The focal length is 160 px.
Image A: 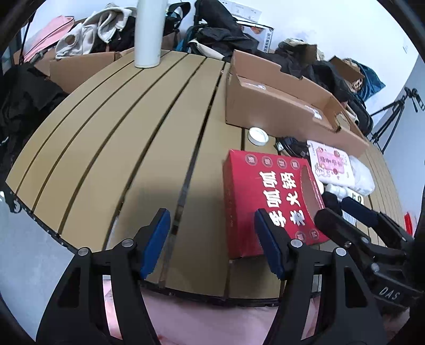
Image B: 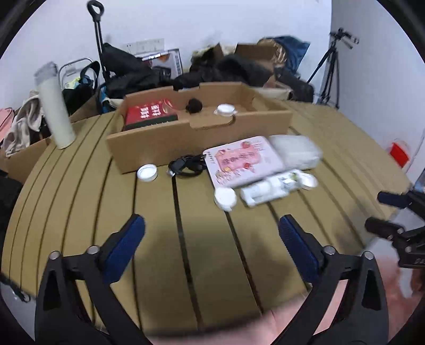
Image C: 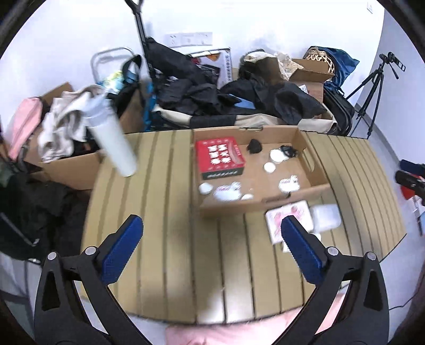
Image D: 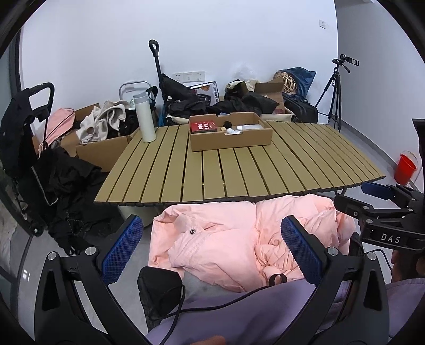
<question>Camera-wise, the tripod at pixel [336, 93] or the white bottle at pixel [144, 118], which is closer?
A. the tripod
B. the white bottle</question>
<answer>B. the white bottle</answer>
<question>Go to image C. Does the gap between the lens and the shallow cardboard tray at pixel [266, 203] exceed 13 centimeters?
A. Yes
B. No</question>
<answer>A. Yes</answer>
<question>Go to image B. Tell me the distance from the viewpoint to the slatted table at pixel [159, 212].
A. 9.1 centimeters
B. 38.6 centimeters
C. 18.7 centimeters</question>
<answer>C. 18.7 centimeters</answer>
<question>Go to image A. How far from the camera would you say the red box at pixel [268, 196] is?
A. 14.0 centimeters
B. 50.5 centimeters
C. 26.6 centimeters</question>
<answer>A. 14.0 centimeters</answer>
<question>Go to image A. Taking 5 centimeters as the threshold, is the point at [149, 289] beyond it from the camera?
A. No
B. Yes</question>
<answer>B. Yes</answer>
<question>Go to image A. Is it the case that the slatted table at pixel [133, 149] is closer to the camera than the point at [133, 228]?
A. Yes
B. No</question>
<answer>B. No</answer>
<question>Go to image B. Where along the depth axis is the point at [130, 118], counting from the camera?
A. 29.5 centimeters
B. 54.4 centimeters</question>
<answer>A. 29.5 centimeters</answer>
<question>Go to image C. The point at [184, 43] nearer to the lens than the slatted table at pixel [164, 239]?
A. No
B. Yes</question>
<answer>A. No</answer>
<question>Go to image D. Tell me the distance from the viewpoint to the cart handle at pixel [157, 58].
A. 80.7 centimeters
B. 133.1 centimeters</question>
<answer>A. 80.7 centimeters</answer>
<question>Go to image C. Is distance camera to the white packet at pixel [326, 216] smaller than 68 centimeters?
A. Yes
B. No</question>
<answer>A. Yes</answer>
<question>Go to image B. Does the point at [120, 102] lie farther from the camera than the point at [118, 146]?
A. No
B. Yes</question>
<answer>B. Yes</answer>
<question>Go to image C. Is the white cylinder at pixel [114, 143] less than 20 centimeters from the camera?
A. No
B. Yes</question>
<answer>A. No</answer>
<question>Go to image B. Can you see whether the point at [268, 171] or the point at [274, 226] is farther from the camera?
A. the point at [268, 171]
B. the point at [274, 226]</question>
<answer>A. the point at [268, 171]</answer>
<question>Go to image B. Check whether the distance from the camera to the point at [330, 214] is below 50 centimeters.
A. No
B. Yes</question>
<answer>B. Yes</answer>
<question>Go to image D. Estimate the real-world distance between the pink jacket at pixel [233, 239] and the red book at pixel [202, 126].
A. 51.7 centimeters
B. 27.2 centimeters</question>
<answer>A. 51.7 centimeters</answer>
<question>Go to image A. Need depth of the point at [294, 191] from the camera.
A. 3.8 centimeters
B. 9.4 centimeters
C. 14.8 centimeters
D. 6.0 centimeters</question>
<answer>C. 14.8 centimeters</answer>
